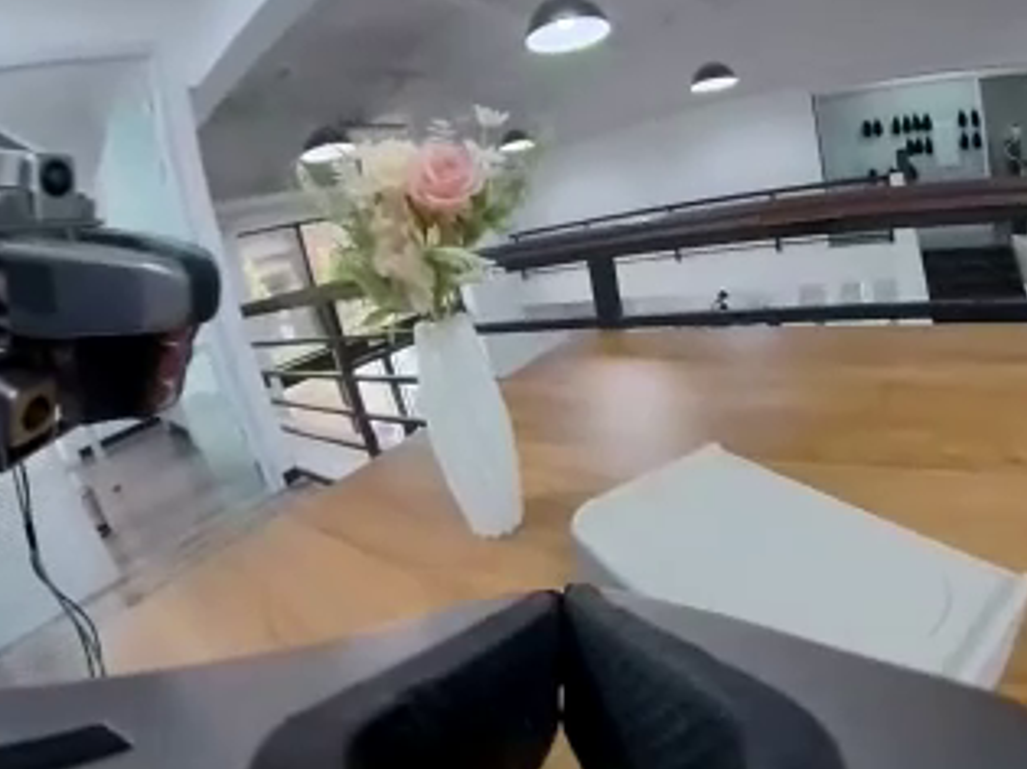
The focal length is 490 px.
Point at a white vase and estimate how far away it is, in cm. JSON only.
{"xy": [461, 392], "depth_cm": 39.5}
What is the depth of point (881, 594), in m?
0.218
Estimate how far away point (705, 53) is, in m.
4.794
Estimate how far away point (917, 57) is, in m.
4.103
